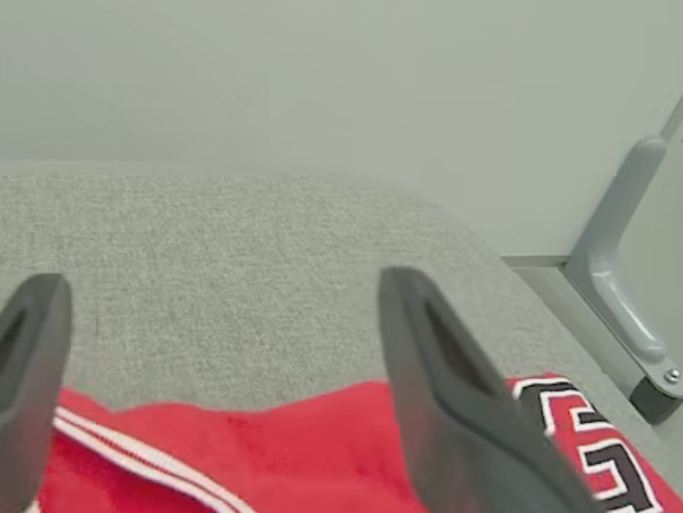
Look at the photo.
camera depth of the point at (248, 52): 0.639 metres
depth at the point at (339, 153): 0.740 metres
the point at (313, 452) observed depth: 0.209 metres
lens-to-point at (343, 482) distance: 0.205 metres
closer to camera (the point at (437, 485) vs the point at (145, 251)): the point at (437, 485)
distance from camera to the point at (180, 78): 0.632 metres
